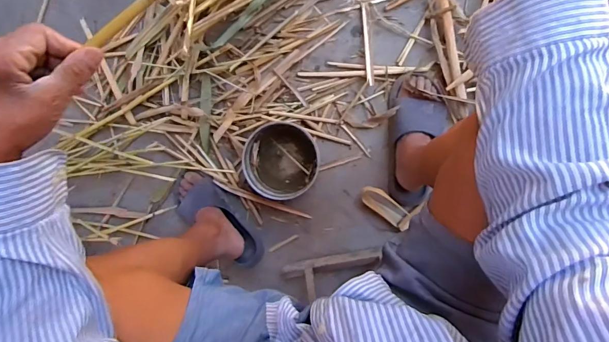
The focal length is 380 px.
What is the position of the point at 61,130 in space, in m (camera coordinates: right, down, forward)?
(-0.582, -0.097, 0.874)

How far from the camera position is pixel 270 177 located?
0.86m

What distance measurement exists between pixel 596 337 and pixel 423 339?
0.350ft

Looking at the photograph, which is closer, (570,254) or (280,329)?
(570,254)

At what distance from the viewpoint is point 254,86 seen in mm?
835

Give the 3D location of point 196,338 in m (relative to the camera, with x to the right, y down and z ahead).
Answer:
(-0.132, 0.204, 0.464)

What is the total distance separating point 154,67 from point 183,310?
22.60 inches

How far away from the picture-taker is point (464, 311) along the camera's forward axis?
16.77 inches

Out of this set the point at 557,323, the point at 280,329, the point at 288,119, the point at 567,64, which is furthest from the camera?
the point at 288,119

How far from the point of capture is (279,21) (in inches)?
32.79

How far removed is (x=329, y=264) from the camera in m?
0.87

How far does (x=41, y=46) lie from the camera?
0.29 m

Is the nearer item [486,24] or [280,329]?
[486,24]

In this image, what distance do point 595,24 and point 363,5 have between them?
569mm

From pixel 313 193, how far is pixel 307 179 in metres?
0.06

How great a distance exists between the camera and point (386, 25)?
81.4 cm

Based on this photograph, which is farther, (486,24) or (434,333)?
(486,24)

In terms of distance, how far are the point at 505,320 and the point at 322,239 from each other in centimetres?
59.2

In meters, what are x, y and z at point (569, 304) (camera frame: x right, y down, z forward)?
(0.166, 0.084, 0.254)

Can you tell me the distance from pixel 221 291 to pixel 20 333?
0.28 meters

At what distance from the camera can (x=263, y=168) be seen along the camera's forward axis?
0.85 meters

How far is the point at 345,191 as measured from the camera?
0.87 meters

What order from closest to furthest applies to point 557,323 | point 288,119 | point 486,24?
point 557,323
point 486,24
point 288,119
